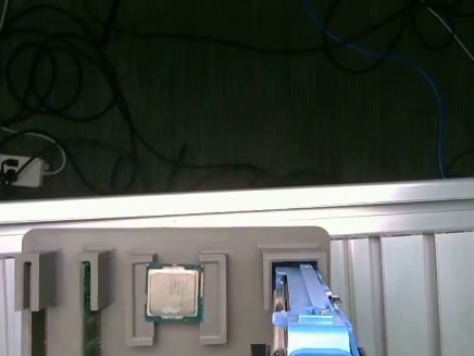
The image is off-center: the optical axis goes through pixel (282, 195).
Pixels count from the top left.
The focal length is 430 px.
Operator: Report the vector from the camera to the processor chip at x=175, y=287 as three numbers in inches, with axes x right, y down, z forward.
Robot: (-2.7, 2.4, 11.0)
